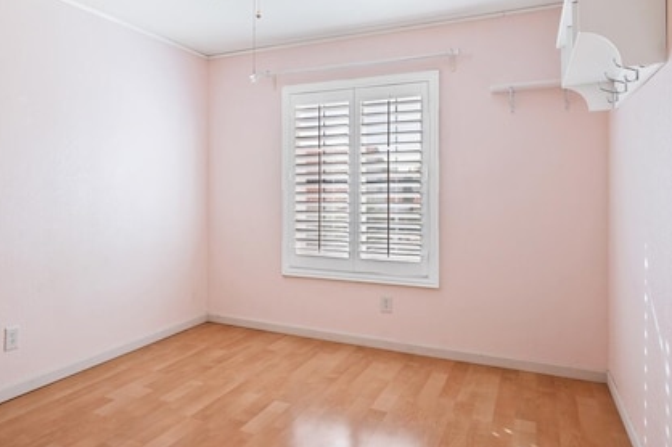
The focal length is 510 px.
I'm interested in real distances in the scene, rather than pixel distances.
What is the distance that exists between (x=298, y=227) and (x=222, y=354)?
1.24m

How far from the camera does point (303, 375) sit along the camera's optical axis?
353 centimetres

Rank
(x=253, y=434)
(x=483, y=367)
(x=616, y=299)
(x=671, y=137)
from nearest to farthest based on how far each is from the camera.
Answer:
1. (x=671, y=137)
2. (x=253, y=434)
3. (x=616, y=299)
4. (x=483, y=367)

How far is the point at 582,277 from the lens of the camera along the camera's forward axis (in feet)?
12.0

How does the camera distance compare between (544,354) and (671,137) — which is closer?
(671,137)

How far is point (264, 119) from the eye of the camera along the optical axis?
14.8ft

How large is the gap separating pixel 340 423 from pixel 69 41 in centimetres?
296

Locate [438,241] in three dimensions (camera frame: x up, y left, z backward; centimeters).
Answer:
(-13, -75, -397)

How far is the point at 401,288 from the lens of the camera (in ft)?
13.5

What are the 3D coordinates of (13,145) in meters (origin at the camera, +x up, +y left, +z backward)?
(0.47, 1.95, -2.84)

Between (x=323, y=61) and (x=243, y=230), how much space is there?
1669mm

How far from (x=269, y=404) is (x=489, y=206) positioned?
6.82 feet

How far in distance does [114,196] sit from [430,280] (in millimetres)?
2469

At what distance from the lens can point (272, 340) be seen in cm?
431

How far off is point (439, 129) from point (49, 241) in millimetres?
2880

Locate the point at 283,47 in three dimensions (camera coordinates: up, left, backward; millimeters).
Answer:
(1561, 469, -4402)

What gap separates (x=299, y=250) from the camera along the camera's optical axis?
4.44 m

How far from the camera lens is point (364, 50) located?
414cm

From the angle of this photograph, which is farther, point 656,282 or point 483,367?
point 483,367

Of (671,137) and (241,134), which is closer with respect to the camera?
(671,137)

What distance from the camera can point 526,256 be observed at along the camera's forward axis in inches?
148

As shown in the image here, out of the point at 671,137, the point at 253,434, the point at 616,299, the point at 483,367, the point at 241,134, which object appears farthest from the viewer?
the point at 241,134

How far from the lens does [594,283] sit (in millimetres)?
3622
